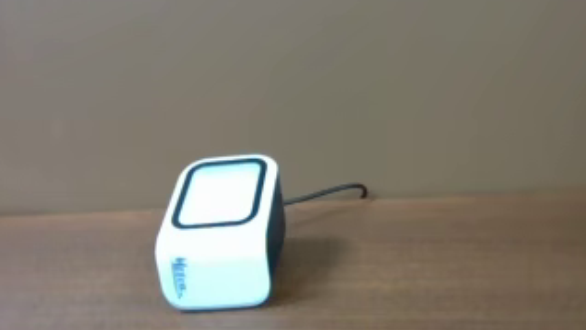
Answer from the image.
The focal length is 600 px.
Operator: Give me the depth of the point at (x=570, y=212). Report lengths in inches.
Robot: 20.7
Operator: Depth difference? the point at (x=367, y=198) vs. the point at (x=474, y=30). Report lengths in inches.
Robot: 3.5
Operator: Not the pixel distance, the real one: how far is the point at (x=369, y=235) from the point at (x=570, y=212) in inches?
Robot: 7.5
